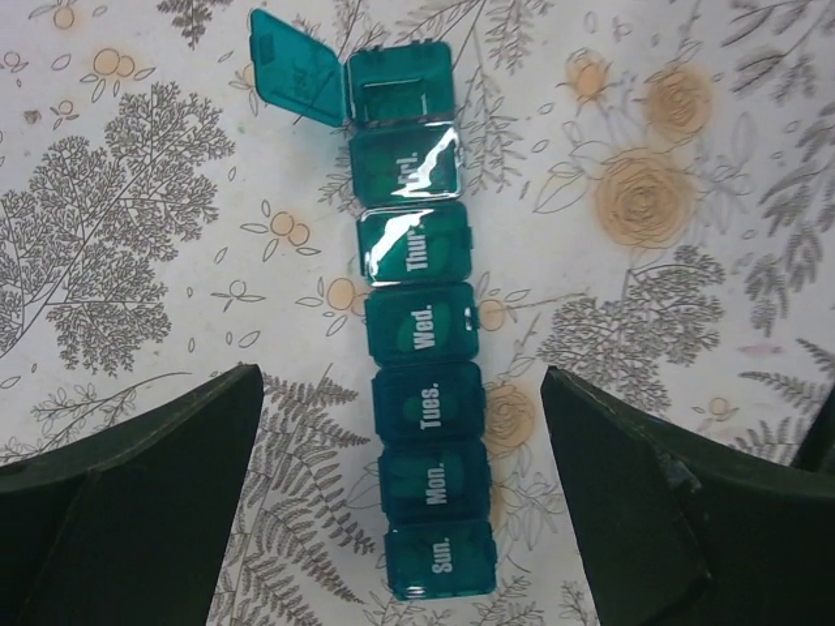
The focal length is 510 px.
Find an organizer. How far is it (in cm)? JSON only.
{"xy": [393, 94], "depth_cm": 18.0}
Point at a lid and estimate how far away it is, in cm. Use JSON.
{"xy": [300, 72], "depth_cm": 16.6}
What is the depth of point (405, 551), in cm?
18.4
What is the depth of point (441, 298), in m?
0.18
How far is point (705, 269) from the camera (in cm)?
20.8
